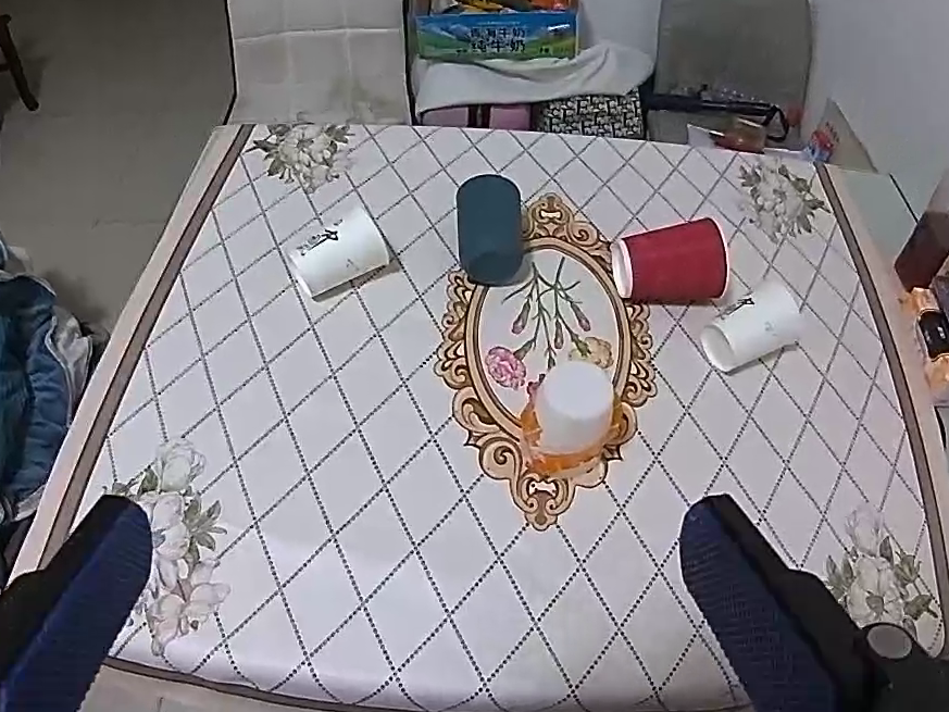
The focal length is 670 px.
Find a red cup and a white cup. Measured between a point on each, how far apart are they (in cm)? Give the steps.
Red cup: at (676, 262), depth ≈ 66.4 cm
White cup: at (754, 326), depth ≈ 61.7 cm
Difference across the image ≈ 9.7 cm
Depth difference = 66.4 - 61.7 = 4.7 cm
Total distance = √(difference across the image² + depth difference²) = √(9.7² + 4.7²) = 10.8 cm
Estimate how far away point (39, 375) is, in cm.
106.8
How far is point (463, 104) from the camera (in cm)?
142.1
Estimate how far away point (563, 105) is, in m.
1.400
